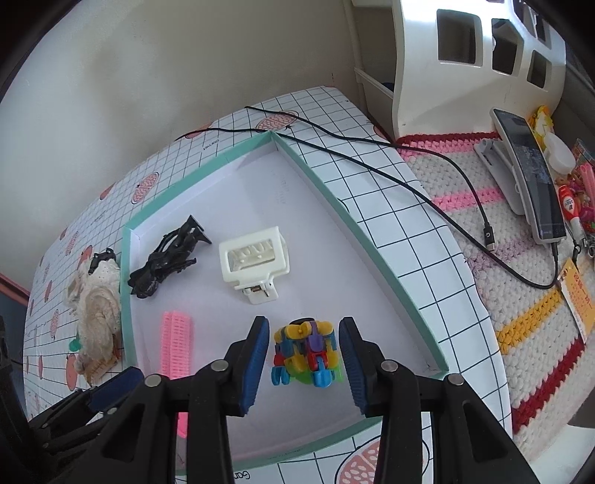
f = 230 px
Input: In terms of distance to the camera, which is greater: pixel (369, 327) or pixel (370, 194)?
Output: pixel (370, 194)
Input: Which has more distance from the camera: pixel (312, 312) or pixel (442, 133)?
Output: pixel (442, 133)
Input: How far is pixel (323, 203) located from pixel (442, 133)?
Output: approximately 193 millimeters
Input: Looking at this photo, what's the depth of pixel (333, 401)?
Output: approximately 136 millimeters
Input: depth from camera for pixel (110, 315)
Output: approximately 170 millimeters
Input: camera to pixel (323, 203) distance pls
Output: approximately 202 millimeters
